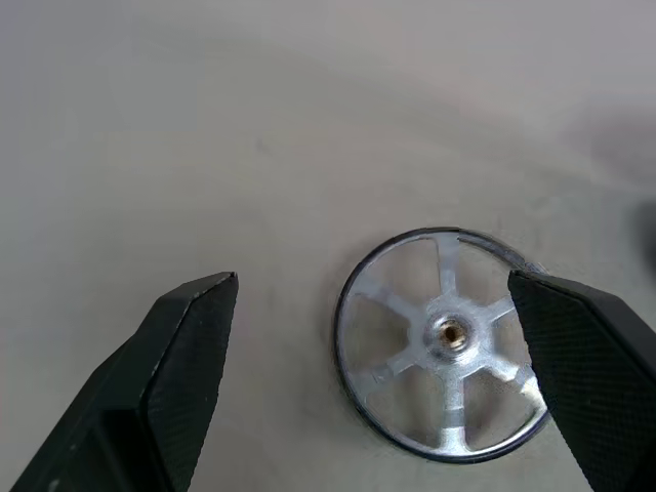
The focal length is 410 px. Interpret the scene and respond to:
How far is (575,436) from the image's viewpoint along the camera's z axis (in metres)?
0.07

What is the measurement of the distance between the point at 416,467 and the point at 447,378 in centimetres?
3.2

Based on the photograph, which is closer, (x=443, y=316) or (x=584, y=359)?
(x=584, y=359)

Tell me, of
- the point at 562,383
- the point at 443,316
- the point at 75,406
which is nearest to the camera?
the point at 75,406

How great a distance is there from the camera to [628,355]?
61 mm

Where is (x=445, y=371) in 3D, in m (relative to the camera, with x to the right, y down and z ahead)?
(0.042, 0.044, 0.146)

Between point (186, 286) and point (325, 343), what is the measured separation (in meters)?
0.08

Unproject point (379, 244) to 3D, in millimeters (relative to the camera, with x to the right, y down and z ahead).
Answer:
(21, -3, 173)

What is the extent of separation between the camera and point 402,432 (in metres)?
0.14

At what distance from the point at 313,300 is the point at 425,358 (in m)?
0.05

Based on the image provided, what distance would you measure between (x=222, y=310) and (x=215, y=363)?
12 mm

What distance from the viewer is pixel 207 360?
79mm

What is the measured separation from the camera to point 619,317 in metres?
0.07

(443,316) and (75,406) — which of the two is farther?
(443,316)

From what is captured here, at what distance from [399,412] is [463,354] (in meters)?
0.03

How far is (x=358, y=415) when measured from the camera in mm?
139

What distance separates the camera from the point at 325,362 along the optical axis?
0.475ft

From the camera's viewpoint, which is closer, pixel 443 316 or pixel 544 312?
pixel 544 312

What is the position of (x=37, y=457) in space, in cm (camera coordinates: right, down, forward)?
(-3.9, 2.7, 5.2)

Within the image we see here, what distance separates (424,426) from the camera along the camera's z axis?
0.14m

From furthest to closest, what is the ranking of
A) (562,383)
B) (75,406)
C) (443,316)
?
(443,316) > (562,383) > (75,406)

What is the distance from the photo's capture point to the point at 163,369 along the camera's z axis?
2.41 inches
